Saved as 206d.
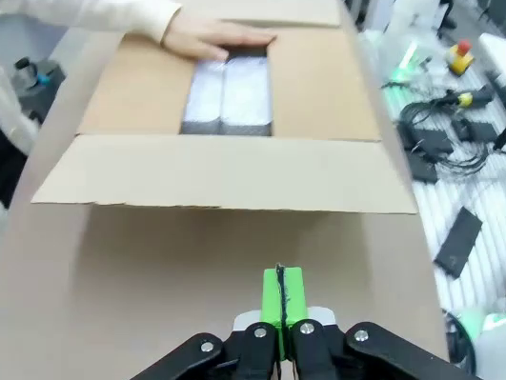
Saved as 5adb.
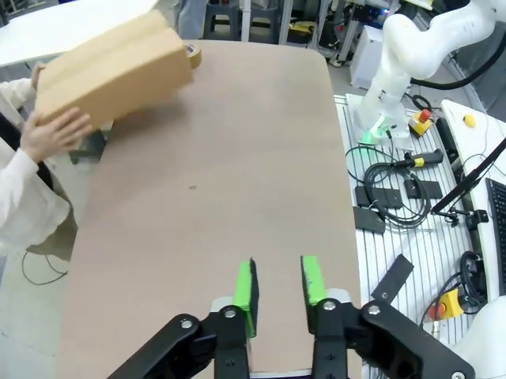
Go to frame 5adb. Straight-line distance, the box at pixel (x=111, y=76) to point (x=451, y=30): 775 millimeters.
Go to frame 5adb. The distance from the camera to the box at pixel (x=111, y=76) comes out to 483 millimeters.
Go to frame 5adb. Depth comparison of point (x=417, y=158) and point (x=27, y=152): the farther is point (x=417, y=158).
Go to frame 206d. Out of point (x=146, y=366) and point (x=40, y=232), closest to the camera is point (x=146, y=366).
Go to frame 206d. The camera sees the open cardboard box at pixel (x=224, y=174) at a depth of 302 millimeters.
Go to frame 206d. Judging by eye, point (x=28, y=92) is 1273 millimeters from the camera.
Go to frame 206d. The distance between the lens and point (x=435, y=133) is 721 millimeters.
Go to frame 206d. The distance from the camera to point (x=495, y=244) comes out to 584 millimeters.
